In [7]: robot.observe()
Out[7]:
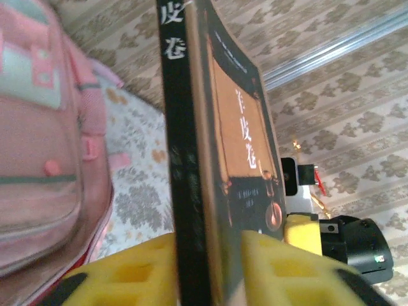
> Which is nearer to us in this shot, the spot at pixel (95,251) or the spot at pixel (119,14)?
the spot at pixel (95,251)
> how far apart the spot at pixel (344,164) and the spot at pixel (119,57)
685 mm
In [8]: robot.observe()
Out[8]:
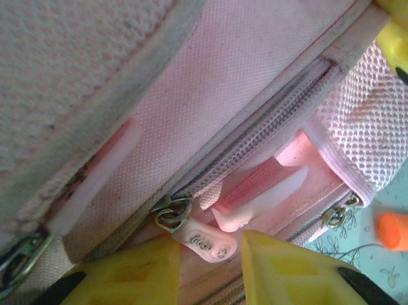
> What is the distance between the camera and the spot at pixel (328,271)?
63 mm
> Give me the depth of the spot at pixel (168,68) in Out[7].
85 mm
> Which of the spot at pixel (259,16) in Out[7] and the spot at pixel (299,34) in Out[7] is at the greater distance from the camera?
the spot at pixel (299,34) in Out[7]
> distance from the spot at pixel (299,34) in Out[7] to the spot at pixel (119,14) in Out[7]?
486 mm
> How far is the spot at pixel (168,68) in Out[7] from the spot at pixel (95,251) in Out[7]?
268 mm
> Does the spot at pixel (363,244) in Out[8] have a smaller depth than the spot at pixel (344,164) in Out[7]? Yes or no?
yes
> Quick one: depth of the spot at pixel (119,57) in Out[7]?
557 mm
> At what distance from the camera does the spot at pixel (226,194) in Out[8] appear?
85 mm
